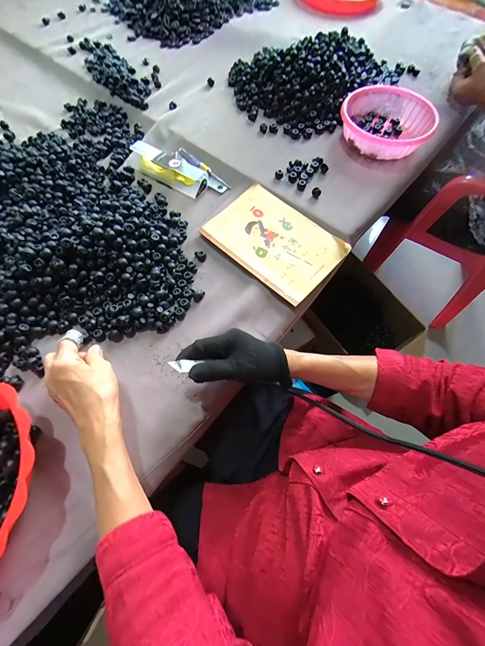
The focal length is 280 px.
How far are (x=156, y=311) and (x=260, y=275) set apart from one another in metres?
0.167

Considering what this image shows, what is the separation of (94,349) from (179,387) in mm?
122

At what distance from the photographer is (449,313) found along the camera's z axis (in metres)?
0.912

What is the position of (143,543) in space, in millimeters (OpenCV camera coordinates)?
(-87, 193, 248)

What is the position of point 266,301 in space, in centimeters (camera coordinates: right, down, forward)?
(3.7, -3.2, 43.1)

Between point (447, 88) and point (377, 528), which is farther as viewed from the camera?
point (447, 88)

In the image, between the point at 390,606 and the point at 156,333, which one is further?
the point at 156,333

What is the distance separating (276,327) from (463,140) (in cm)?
72.5

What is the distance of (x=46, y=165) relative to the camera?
524 millimetres

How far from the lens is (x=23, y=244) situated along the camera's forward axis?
41.6cm

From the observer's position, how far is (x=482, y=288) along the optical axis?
2.796 ft

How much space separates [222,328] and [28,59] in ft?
2.889

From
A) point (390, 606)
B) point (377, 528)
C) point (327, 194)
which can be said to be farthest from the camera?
point (327, 194)

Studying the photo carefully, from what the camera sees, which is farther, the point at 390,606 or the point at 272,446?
the point at 272,446

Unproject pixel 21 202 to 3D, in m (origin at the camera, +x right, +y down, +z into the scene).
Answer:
(-0.375, -0.204, 0.480)

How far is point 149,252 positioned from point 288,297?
0.226 m

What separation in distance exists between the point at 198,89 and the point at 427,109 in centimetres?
47.7

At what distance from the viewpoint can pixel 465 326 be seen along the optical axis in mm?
1152

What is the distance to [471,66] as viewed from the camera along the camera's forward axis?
577mm

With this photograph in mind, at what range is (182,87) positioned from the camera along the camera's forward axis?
25.48 inches

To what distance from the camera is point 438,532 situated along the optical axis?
0.654 ft

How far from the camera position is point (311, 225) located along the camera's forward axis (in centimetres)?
48.0

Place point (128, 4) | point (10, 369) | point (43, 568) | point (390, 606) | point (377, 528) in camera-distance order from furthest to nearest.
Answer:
point (128, 4)
point (10, 369)
point (43, 568)
point (377, 528)
point (390, 606)
